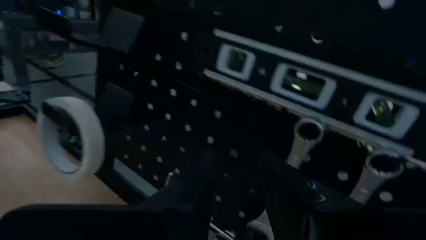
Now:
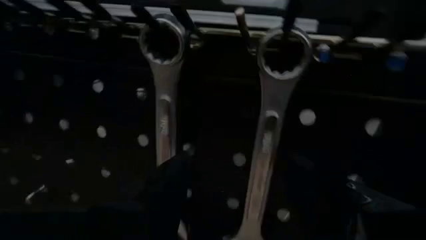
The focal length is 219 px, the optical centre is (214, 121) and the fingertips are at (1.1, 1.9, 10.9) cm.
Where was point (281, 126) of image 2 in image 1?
[366, 198]
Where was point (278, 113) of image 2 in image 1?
[368, 191]
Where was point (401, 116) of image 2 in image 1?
out of view
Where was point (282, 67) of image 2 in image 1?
[380, 168]
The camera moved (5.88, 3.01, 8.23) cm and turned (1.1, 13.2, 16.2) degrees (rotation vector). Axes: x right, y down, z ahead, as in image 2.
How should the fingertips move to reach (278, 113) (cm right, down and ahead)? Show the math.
Match in image 1: (368, 191)
Lens distortion: small
Without the rotation = (368, 191) rotated by (-1.1, -13.2, -16.2) degrees = (315, 153)
Parallax in y = 153 - 113 = 40 px
Pixels from centre = 153 - 121 = 32 px
Depth = (focal length * move down - pixels from centre * move ahead) / parallax = (219 * 3.01 - 32 * 8.23) / 40 = (659.19 - 263.36) / 40 = 395.83 / 40 = 9.9 cm
Right of the camera = (x - centre x) * depth / focal length = (278 - 214) * 9.9 / 219 = 2.9 cm
Down from the camera = (y - centre y) * depth / focal length = (113 - 121) * 9.9 / 219 = -0.4 cm
From the fingertips = (right, down, depth) - fingertips = (2.9, -0.4, 9.9) - (1.1, 1.9, 10.9) = (1.8, -2.3, -1.0) cm
Is that point where the fingertips would close? no
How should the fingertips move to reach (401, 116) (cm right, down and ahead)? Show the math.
Match in image 1: out of view, so can't triangulate
Depth ≈ 10.1 cm
Right of the camera ≈ 8.8 cm
Down from the camera ≈ -0.2 cm
From the fingertips = (right, down, depth) - fingertips = (8.8, -0.2, 10.1) - (1.1, 1.9, 10.9) = (7.7, -2.1, -0.8) cm
Is that point where the fingertips would close? no
